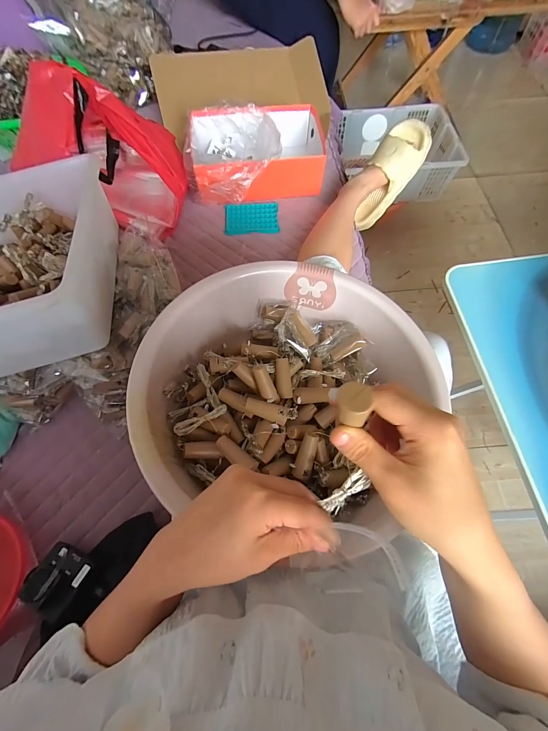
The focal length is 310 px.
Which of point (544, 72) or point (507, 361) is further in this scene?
point (544, 72)

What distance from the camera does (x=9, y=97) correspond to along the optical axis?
0.70 meters

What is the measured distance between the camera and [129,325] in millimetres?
498

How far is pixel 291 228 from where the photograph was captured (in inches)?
28.39

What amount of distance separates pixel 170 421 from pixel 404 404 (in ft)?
0.88

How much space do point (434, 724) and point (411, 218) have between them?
1.47 m

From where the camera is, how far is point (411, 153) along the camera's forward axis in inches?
27.90

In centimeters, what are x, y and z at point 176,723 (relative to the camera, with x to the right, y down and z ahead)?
(-5.2, 19.0, 16.6)

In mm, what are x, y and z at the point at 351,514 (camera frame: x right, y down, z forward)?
(78, 150, 317)

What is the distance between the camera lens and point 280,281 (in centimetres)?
42.2

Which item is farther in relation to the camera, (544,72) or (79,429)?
(544,72)

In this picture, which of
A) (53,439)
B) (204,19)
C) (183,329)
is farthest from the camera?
(204,19)

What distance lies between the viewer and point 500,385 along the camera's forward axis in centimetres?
50.8

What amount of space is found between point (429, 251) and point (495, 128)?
1.12m

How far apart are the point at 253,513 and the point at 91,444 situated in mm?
466

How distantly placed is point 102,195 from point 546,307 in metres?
0.79

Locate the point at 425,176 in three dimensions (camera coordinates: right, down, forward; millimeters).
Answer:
(517, -644, 1068)

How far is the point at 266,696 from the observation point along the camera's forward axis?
0.18m

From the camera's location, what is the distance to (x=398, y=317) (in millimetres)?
391

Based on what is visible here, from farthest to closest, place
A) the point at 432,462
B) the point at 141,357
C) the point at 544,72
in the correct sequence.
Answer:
the point at 544,72, the point at 141,357, the point at 432,462

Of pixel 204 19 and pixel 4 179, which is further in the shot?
pixel 204 19

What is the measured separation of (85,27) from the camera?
2.444 feet

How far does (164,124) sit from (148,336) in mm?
727
